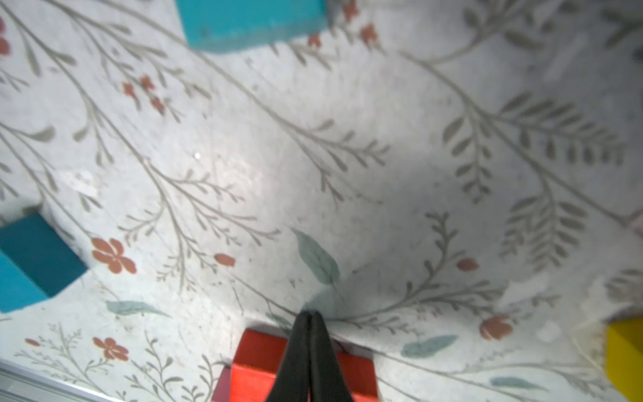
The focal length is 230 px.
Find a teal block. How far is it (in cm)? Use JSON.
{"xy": [224, 25], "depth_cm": 4.4}
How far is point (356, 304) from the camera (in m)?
0.089
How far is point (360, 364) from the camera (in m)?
0.098
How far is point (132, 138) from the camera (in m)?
0.071
